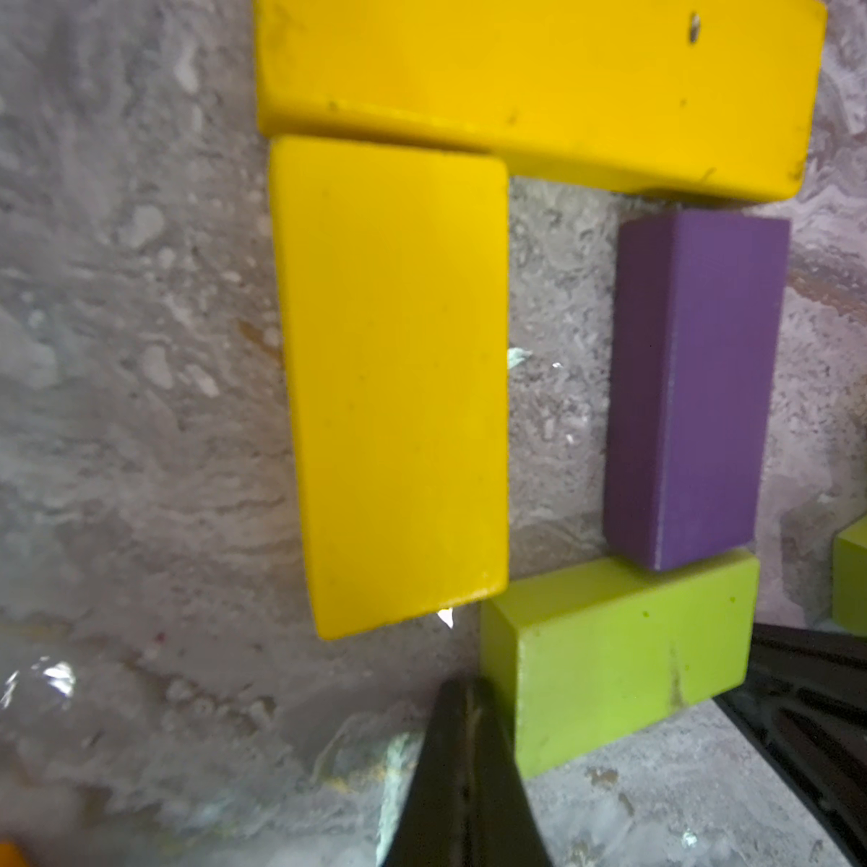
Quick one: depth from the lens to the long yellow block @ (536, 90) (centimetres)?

6.4

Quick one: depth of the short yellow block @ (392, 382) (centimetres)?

6.4

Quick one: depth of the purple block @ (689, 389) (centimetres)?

8.6

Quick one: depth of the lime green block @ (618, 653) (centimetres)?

9.2

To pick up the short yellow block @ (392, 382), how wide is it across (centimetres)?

3.0

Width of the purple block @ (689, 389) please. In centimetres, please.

3.1

